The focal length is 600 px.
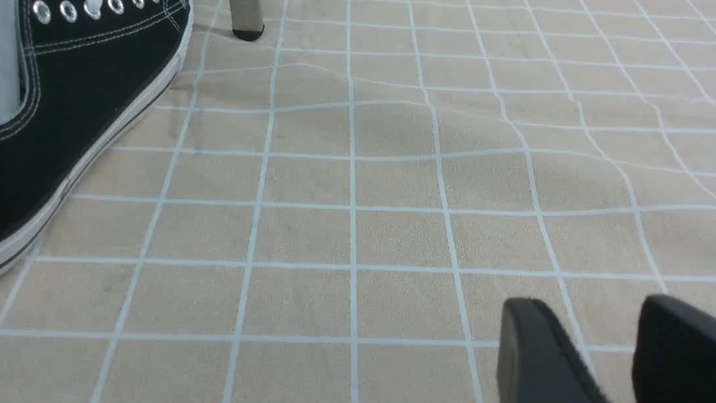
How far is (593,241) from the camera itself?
0.307 meters

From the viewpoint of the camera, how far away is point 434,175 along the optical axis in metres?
0.336

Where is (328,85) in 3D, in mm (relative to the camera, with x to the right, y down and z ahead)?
(-19, -74, 383)

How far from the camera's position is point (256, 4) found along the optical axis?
0.411 meters

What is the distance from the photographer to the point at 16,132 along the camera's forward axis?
235 mm

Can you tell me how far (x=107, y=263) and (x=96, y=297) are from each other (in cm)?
1.9

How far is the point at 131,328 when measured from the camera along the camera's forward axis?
0.825 ft

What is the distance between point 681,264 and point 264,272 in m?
0.206

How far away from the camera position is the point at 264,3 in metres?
0.469

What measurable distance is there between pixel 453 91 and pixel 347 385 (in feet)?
0.749

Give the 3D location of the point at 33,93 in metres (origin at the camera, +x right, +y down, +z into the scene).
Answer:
(-0.138, -0.046, 0.255)

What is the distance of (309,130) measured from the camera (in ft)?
1.166

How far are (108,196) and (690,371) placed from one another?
11.01 inches

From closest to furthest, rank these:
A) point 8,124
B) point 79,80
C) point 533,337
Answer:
point 533,337
point 8,124
point 79,80

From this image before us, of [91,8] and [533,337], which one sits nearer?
[533,337]

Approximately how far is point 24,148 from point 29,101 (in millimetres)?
24

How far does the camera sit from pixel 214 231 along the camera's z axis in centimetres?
29.4

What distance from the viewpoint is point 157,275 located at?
0.272 metres

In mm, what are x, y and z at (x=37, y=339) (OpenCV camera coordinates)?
(-131, 56, 245)

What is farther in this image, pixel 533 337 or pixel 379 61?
pixel 379 61

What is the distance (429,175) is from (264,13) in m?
0.211

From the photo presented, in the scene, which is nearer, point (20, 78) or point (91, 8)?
point (20, 78)

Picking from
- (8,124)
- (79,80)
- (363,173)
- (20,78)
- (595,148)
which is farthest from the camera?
(595,148)
